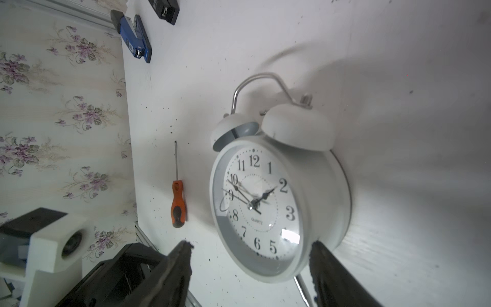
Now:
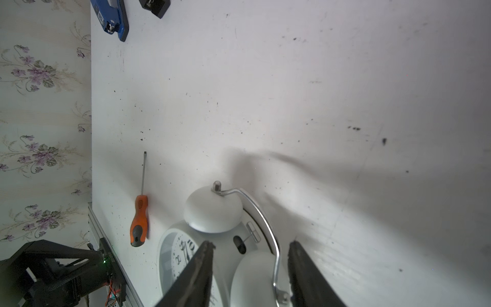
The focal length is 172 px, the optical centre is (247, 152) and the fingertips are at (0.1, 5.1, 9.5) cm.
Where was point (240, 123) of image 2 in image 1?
[246, 62]
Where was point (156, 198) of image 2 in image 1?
[190, 182]
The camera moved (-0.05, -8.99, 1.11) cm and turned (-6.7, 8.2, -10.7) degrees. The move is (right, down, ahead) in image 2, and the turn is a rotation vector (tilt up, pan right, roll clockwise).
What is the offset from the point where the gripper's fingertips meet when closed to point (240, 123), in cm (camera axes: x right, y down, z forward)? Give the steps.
In image 1: (246, 62)
Lens distortion: small
Corrected for the turn = (246, 62) rotated by (6.7, -8.2, 10.7) degrees = (240, 33)
Parallax in y = 33 − 123 = -90 px
Pixels from centre = 33 − 152 = -119 px
Depth = (focal length × move down − pixels from centre × move ahead) / parallax = (172 × (-8.99) − (-119) × 1.11) / (-90) = (-1546.28 − (-132.09)) / (-90) = -1414.19 / (-90) = 15.7 cm
Right of the camera ≈ -0.6 cm
Down from the camera ≈ -2.5 cm
From the fingertips = (right, down, depth) − fingertips = (-0.6, -2.5, 15.7) − (0.1, 5.1, 9.5) = (-0.7, -7.6, 6.2) cm
If I closed now, would that point be between the fingertips? no
